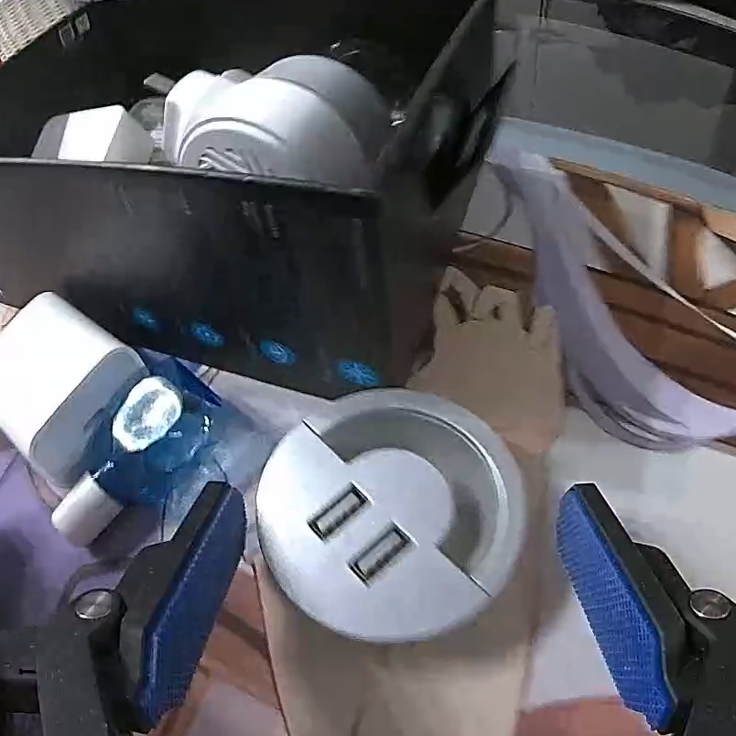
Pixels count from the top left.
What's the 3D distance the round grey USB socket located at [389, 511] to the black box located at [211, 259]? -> roughly 6.4 centimetres
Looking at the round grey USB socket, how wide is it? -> roughly 5.3 centimetres
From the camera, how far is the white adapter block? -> roughly 12.5 centimetres
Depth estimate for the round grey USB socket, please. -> roughly 10.5 centimetres
